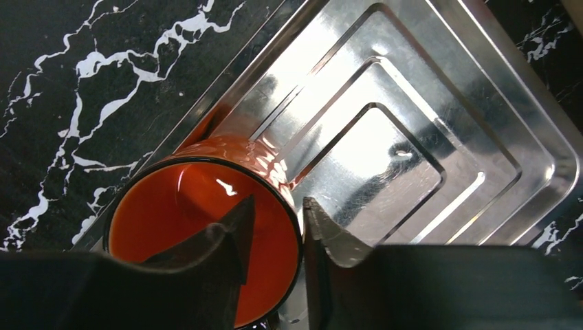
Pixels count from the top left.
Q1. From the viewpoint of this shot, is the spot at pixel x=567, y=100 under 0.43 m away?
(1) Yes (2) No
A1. (1)

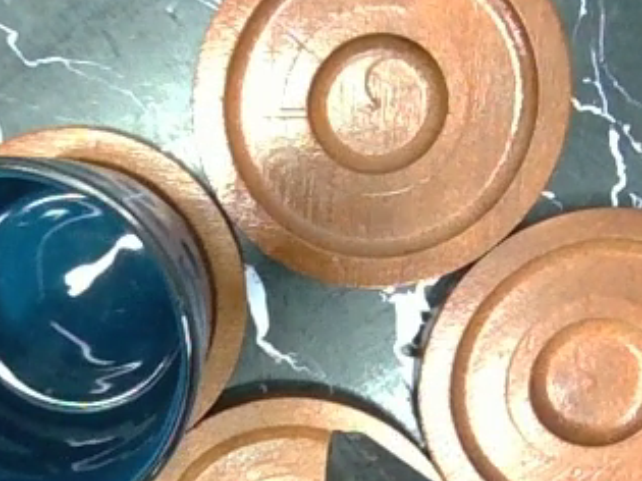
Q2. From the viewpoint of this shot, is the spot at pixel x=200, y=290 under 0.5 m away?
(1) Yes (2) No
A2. (1)

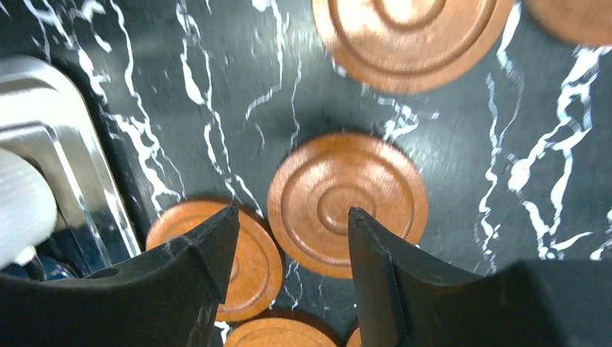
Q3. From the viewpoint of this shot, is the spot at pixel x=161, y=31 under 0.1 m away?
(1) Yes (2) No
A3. (2)

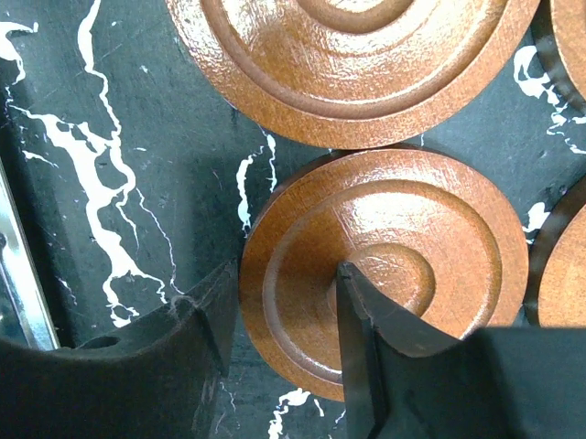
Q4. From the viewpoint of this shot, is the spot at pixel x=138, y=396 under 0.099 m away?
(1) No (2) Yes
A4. (2)

